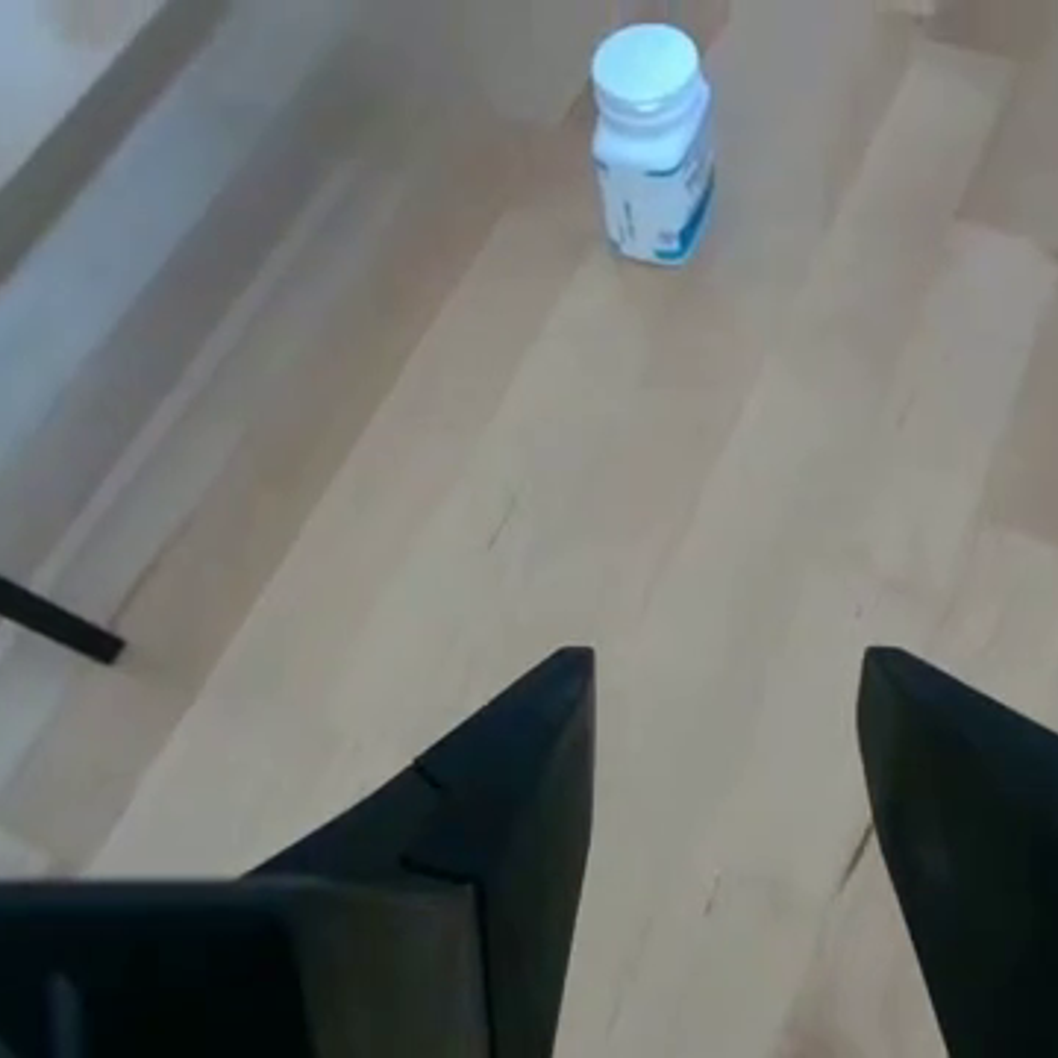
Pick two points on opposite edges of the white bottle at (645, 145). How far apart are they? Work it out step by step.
Physical size ≈ 4.5 cm
Edges: (594, 147), (709, 143)
Size in pixels = √((709 - 594)² + (147 - 143)²) = 115 px
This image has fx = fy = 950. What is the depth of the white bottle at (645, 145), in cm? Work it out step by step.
Distance = focal length · physical size / size in pixels = 950 · 4.5 / 115 = 37.2 cm
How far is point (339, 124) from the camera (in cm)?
46.8
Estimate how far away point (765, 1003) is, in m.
0.290
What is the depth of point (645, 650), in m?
0.341
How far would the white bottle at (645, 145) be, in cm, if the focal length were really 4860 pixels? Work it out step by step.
Distance = focal length · physical size / size in pixels = 4860 · 4.5 / 115 = 190.2 cm
